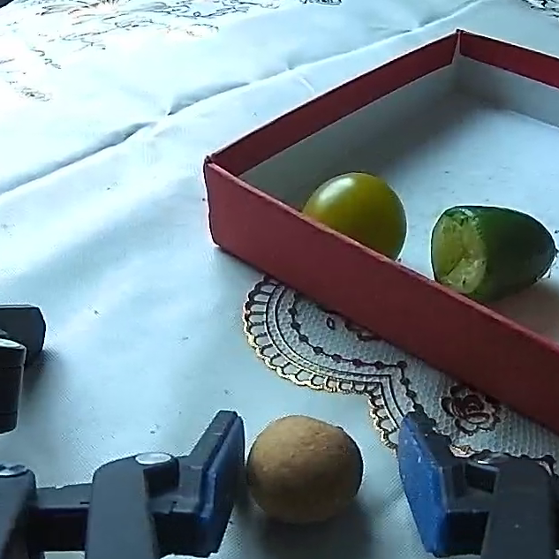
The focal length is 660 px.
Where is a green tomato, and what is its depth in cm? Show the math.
Position in the image: (358, 213)
Endpoints: (318, 185), (406, 228)
Span in pixels = sqrt((406 - 318)^2 + (228 - 185)^2) = 98 px
Real span ≈ 3.0 cm
Distance = focal length * real span / span in pixels = 660 * 3.0 / 98 = 20.2 cm
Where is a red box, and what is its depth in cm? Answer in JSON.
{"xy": [416, 301], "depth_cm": 17.7}
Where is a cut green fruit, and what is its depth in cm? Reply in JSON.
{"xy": [491, 253], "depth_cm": 19.4}
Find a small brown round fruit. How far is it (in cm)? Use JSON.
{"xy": [305, 469], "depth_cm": 14.2}
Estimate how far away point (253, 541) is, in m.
0.147
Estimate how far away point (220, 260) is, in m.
0.228
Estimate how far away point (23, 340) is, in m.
0.180
